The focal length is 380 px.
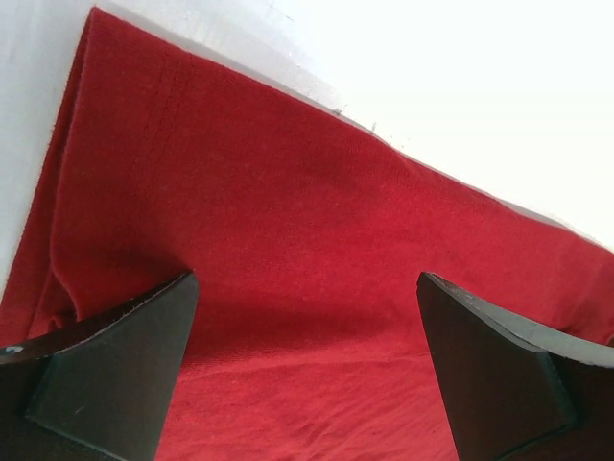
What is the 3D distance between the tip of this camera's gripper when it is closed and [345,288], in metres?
0.046

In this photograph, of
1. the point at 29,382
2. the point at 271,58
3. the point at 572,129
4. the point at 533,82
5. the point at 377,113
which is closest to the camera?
the point at 29,382

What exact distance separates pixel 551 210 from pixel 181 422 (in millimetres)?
259

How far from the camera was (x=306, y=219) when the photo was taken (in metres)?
0.160

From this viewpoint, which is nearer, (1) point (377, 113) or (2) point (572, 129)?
(1) point (377, 113)

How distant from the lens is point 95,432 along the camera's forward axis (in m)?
0.081

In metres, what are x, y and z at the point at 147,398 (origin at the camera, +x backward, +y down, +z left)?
(-0.106, 0.046, 0.046)

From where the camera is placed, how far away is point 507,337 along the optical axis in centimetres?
8.3

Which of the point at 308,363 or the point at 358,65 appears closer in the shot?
the point at 358,65

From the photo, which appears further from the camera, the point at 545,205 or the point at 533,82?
the point at 545,205

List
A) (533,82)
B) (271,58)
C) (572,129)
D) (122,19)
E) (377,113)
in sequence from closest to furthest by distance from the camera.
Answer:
(122,19)
(271,58)
(377,113)
(533,82)
(572,129)

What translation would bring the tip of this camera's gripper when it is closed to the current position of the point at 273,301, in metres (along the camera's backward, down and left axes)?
(-0.021, 0.012, 0.015)

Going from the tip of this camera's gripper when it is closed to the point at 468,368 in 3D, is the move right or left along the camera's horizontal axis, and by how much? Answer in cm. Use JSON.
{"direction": "right", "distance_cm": 4.5}

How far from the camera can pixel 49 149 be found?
0.351 feet

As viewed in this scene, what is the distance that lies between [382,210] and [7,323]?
14.8 centimetres

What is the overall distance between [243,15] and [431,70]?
0.080m

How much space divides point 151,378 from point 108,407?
2.2cm

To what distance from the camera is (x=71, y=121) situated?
0.105 m

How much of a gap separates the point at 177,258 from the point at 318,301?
0.073 m

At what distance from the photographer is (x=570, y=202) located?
258 millimetres

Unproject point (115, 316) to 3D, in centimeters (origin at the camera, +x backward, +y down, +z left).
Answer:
(-9.8, 2.1, 5.1)

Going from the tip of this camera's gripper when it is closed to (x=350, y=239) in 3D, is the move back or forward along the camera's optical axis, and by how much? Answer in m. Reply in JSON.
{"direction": "forward", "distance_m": 0.028}

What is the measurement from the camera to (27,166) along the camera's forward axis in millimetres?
108

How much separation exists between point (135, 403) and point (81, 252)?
0.175ft

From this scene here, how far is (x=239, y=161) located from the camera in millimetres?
134

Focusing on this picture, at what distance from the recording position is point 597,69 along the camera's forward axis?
19.7 cm

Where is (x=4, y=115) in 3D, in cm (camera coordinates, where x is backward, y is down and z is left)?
(-9.9, -3.2, 8.2)
